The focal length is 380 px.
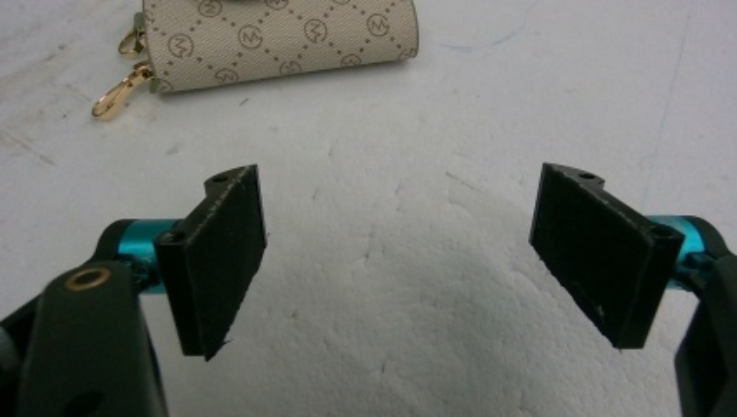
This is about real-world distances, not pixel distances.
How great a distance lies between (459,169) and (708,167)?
0.312ft

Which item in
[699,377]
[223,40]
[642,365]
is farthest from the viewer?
[223,40]

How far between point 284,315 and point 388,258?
0.115ft

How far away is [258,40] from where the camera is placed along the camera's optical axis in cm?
13.7

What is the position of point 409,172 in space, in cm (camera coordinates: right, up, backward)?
(1.5, 1.2, -13.3)

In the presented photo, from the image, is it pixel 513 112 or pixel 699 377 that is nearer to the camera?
pixel 699 377

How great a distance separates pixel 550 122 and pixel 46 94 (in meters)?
0.197

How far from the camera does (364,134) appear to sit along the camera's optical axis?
0.141 meters

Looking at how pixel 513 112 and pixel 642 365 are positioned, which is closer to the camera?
pixel 642 365

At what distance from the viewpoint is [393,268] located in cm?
11.5

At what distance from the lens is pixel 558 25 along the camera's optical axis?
182 mm

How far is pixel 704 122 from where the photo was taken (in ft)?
0.502

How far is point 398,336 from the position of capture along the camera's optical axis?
10.5cm

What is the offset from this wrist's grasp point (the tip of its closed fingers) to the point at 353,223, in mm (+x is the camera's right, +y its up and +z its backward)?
(-13, 2, -10)

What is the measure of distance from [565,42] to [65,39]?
0.734 ft

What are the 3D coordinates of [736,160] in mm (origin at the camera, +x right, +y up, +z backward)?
(140, 18, -143)

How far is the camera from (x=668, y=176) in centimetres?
13.8

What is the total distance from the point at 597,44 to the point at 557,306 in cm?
13.4

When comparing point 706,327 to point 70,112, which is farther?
point 70,112

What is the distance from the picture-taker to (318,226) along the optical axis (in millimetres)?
121

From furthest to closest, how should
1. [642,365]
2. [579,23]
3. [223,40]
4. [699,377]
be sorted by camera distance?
[579,23], [223,40], [642,365], [699,377]

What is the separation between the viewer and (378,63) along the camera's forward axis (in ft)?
0.530

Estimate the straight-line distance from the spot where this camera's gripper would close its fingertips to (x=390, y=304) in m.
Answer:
0.022

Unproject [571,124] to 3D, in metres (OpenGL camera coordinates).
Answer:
(0.080, 0.033, -0.149)

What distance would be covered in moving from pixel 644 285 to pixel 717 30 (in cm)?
19.5

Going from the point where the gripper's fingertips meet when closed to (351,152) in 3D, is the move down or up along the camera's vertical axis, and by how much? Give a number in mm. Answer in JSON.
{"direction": "up", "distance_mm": 27}

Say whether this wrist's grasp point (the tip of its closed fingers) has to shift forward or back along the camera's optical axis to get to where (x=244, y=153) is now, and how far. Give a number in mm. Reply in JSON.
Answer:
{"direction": "forward", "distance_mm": 22}
